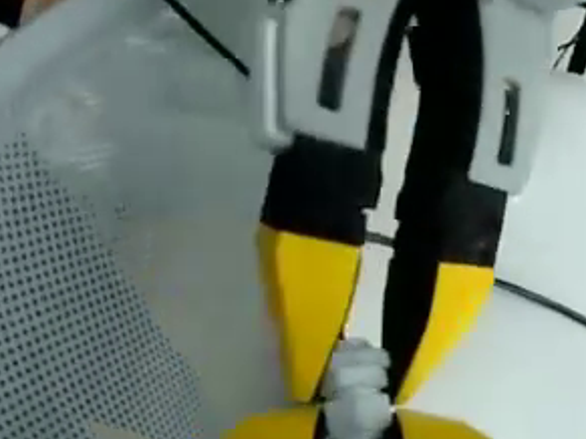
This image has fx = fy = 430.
Looking at this photo, what's the depth of point (x=478, y=264)?
Answer:
About 0.109 meters
Tell me the distance between the camera and point (x=321, y=214).
Answer:
About 0.097 meters
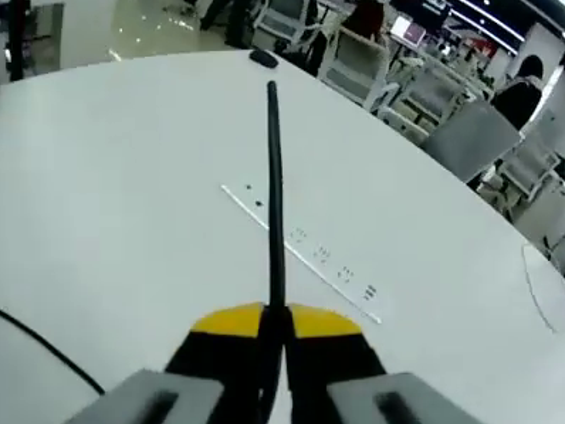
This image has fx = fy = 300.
Looking at this photo, what's the depth of point (x=253, y=253)?
Answer:
About 0.362 meters
Tell me the distance between the camera and point (x=259, y=206).
Answer:
About 0.422 meters
